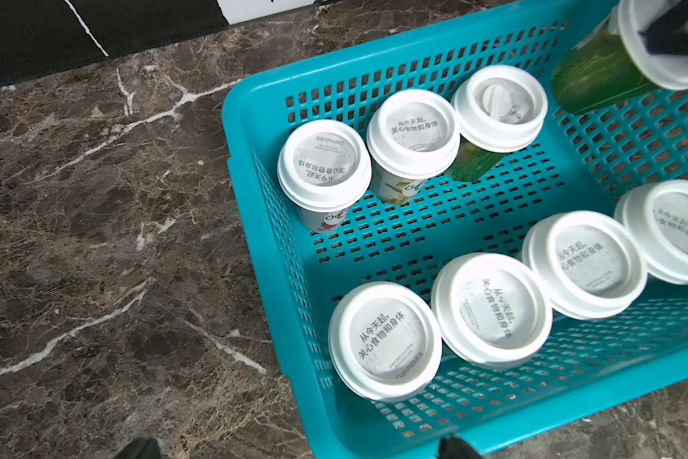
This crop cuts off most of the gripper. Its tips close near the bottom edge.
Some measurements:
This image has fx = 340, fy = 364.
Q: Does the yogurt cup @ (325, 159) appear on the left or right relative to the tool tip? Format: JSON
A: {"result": "right"}
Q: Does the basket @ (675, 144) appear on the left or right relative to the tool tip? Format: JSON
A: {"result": "right"}
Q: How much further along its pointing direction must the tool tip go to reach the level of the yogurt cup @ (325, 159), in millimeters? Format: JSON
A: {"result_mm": 206}
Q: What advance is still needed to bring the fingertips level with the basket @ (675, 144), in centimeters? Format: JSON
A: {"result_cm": 20.9}
